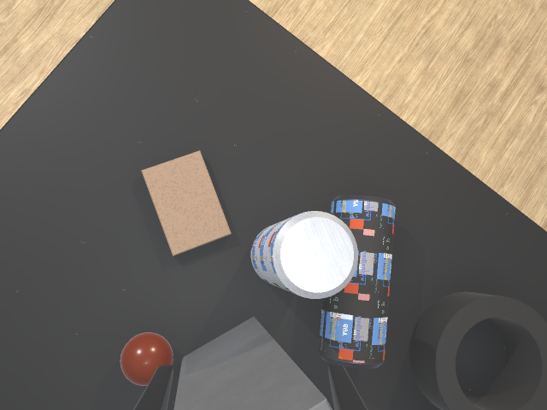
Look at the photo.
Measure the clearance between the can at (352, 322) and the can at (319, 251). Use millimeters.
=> 8 mm
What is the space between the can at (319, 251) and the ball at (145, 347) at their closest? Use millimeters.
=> 89 mm
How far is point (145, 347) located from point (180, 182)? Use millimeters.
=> 133 mm
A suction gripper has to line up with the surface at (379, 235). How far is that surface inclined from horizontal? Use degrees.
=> 16 deg
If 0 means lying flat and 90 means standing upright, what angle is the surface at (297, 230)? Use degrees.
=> 1 deg
